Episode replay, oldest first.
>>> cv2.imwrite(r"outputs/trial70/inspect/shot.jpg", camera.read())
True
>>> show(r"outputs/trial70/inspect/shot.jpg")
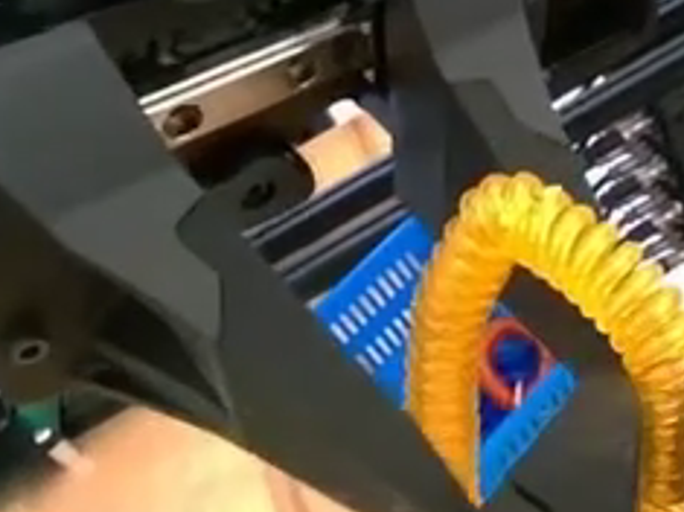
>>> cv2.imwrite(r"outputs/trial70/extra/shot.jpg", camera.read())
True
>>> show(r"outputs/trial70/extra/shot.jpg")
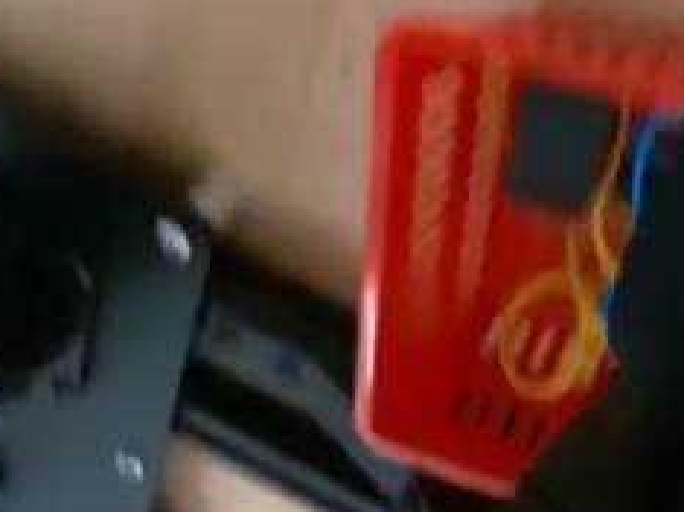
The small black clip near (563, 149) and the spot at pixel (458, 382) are 7.9 cm apart.
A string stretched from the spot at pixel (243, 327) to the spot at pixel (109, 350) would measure 5.5 cm.
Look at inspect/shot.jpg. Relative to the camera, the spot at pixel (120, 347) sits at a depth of 15.0 cm.
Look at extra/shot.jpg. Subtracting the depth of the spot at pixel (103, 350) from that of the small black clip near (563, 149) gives -12.8 cm.
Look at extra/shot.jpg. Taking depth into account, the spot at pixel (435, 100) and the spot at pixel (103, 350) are 16.4 cm apart.
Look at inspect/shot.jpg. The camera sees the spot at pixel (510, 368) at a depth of 46.6 cm.
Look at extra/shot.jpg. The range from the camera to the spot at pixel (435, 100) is 19.5 cm.
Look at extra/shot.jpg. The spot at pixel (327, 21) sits 24.4 cm from the camera.
